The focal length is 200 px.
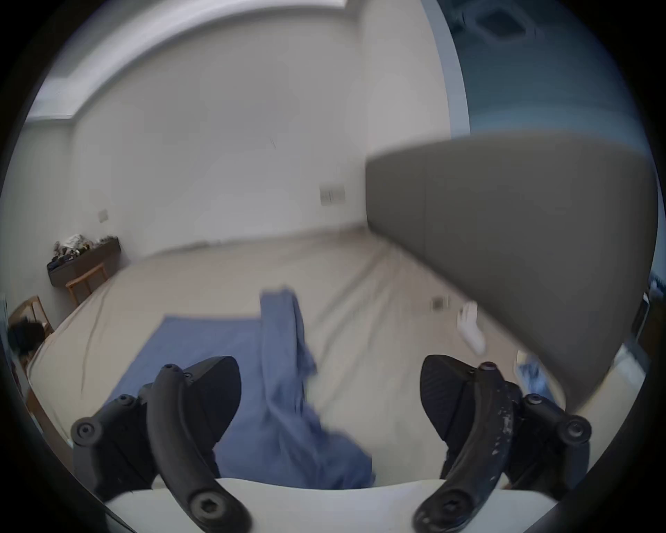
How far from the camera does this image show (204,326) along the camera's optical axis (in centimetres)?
51.6

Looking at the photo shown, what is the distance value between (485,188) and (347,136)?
1124 millimetres

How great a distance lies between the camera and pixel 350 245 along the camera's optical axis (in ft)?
4.206

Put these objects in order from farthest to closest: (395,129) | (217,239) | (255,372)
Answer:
1. (217,239)
2. (395,129)
3. (255,372)

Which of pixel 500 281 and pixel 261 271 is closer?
pixel 500 281

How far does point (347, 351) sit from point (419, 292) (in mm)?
397

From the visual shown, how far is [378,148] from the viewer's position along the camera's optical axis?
119.6 cm

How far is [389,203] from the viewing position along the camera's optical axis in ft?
3.397

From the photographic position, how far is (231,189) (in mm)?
1210

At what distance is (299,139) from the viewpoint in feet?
3.833

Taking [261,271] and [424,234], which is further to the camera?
[261,271]

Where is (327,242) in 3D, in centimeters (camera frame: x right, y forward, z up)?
(-3.9, 140.2, 17.9)

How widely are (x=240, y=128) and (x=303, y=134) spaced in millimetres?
461

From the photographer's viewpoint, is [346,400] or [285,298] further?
[285,298]

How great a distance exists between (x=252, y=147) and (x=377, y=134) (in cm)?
88.3

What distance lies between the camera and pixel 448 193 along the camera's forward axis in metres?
0.555

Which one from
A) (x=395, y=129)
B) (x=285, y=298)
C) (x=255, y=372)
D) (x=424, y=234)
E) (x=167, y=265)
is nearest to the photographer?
(x=255, y=372)

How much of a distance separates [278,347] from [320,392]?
0.546 ft

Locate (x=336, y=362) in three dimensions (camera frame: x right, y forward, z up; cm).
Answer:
(0.8, 41.4, -21.6)

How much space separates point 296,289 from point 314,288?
0.232 feet

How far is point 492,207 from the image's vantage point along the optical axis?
395 millimetres

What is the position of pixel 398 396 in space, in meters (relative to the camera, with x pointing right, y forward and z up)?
(0.126, 0.316, -0.252)

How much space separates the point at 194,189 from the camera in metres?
1.146
